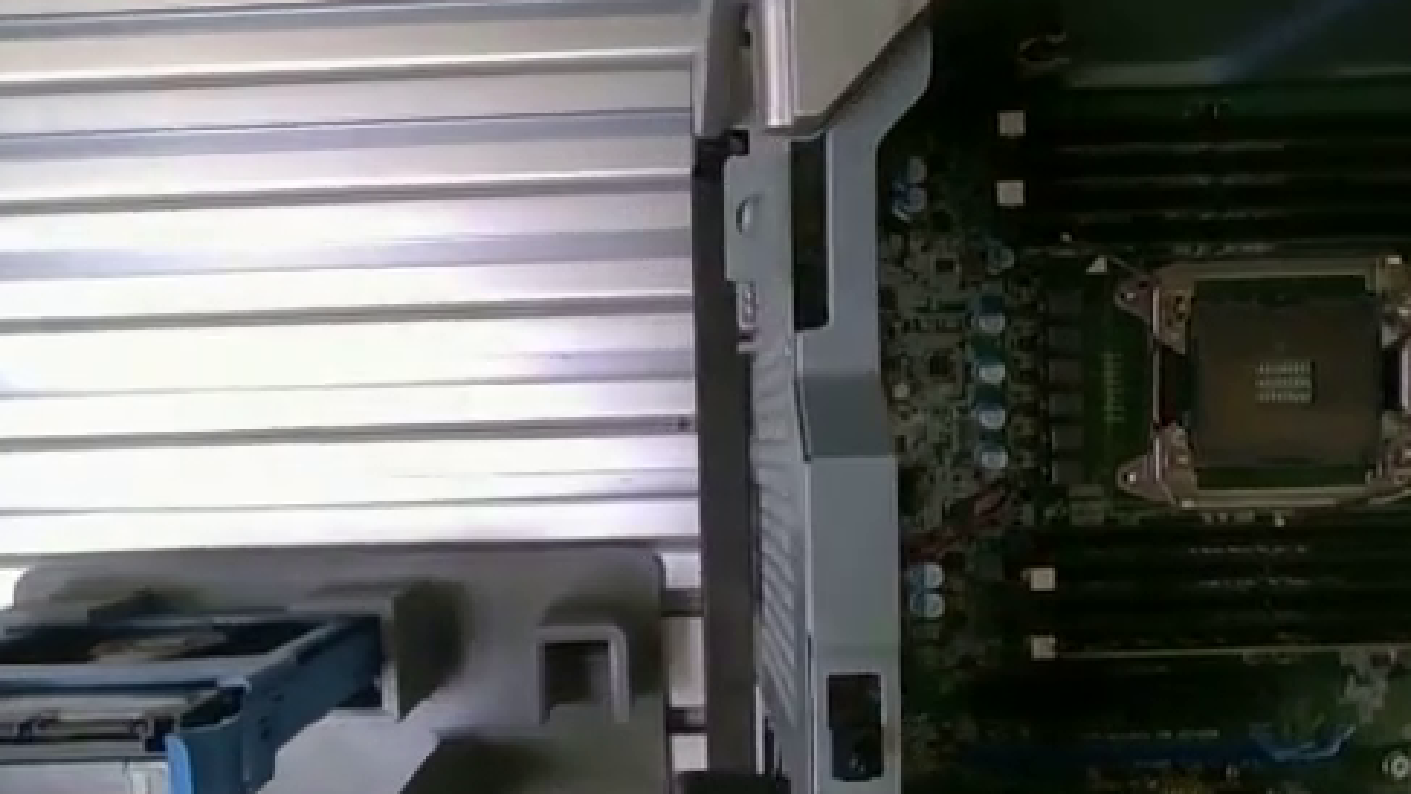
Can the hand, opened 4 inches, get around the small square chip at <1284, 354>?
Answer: Yes
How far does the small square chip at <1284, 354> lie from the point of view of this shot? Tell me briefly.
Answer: It's 13.8 inches away.
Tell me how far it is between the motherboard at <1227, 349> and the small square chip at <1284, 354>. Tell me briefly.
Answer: Estimated: 0.7 inches.
